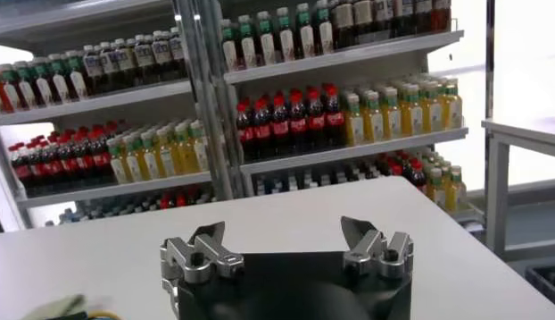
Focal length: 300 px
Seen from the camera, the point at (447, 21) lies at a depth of 106.3 centimetres.
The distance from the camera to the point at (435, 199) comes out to 114.2 centimetres.
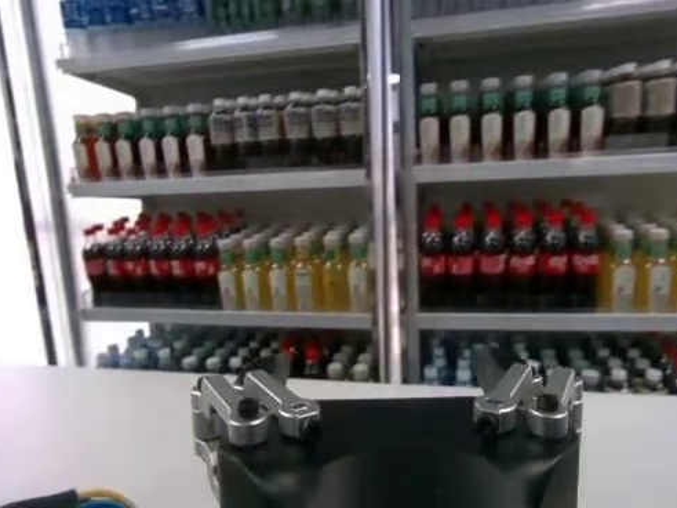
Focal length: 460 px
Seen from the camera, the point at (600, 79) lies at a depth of 99.5 centimetres.
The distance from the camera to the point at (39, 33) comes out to 204.0 centimetres.
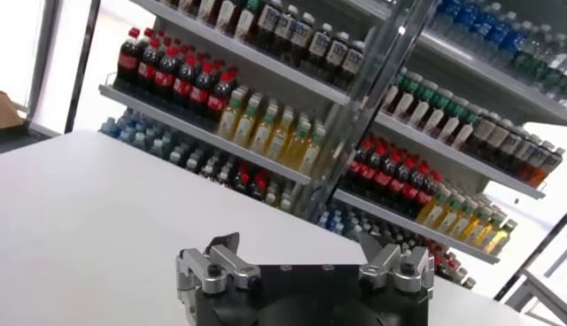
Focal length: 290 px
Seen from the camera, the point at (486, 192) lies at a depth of 160.7 centimetres.
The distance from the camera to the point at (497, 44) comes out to 114.4 centimetres.
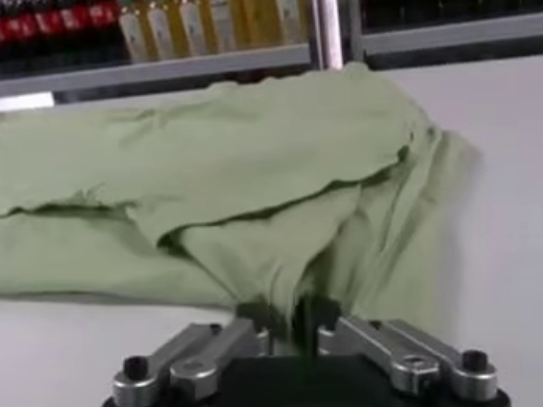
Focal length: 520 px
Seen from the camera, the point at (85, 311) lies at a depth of 27.9 centimetres.
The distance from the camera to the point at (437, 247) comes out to 27.1 centimetres.
